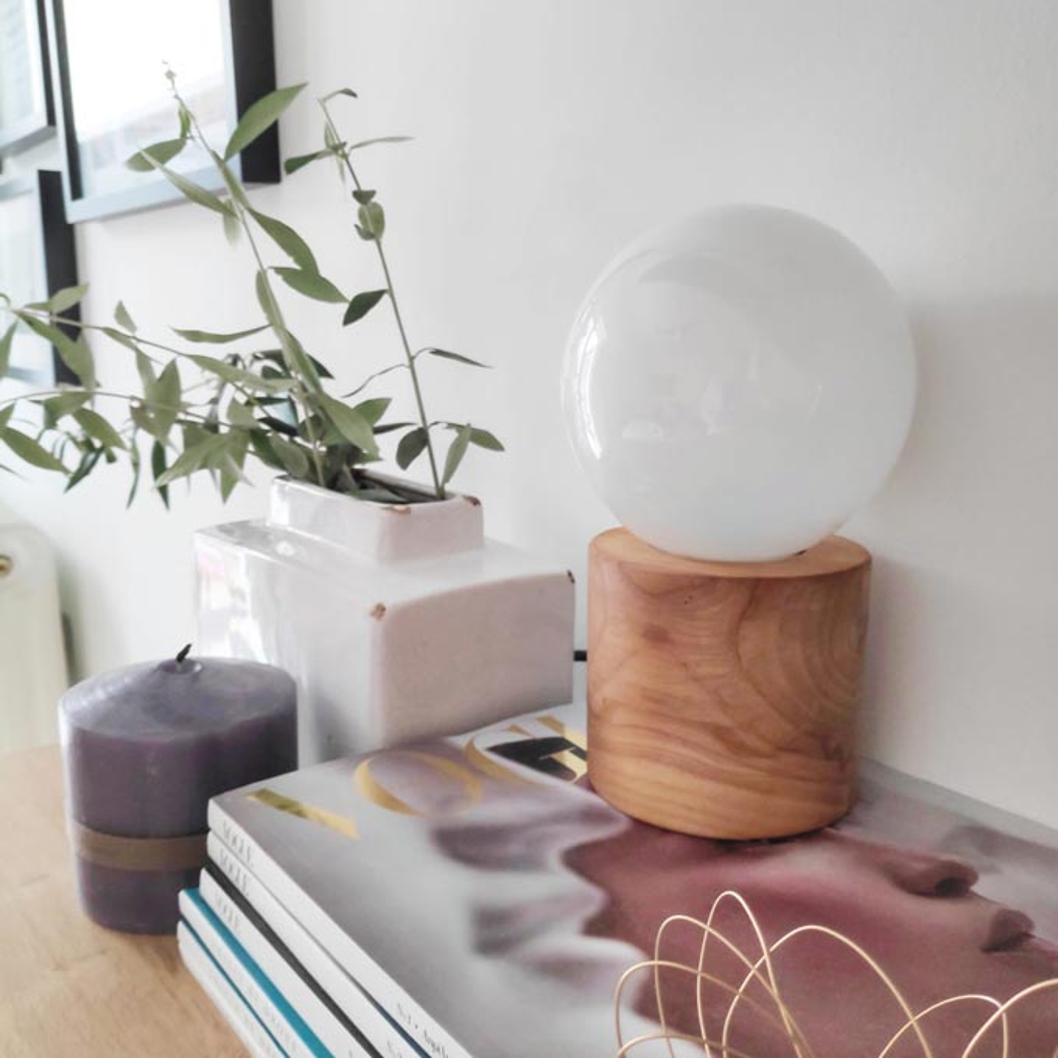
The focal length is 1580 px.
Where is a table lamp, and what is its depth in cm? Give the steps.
Pixel: (735, 514)
Endpoints: (716, 836), (749, 206)
Span in the image = sqrt((749 - 716)^2 + (836 - 206)^2) = 631 px
Real span: about 20.2 cm
Distance from the camera = focal length * real span / span in the image = 1580 * 20.2 / 631 = 50.6 cm
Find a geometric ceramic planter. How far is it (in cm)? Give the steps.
Pixel: (385, 615)
Endpoints: (198, 574), (571, 655)
Span in the image = sqrt((571 - 198)^2 + (655 - 574)^2) = 382 px
Real span: about 15.5 cm
Distance from the camera = focal length * real span / span in the image = 1580 * 15.5 / 382 = 64.1 cm
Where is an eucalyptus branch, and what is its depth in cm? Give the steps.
Pixel: (263, 287)
Endpoints: (170, 75), (325, 483)
Span in the image = sqrt((325 - 170)^2 + (483 - 75)^2) = 436 px
Real span: about 17.6 cm
Distance from the camera = focal length * real span / span in the image = 1580 * 17.6 / 436 = 63.8 cm
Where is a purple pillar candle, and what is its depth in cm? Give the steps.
Pixel: (162, 775)
Endpoints: (84, 909), (231, 660)
Span in the image = sqrt((231 - 84)^2 + (909 - 660)^2) = 289 px
Real span: about 10.8 cm
Distance from the camera = focal length * real span / span in the image = 1580 * 10.8 / 289 = 59.0 cm
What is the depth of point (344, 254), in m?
0.830
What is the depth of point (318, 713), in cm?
64.9
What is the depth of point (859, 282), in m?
0.492
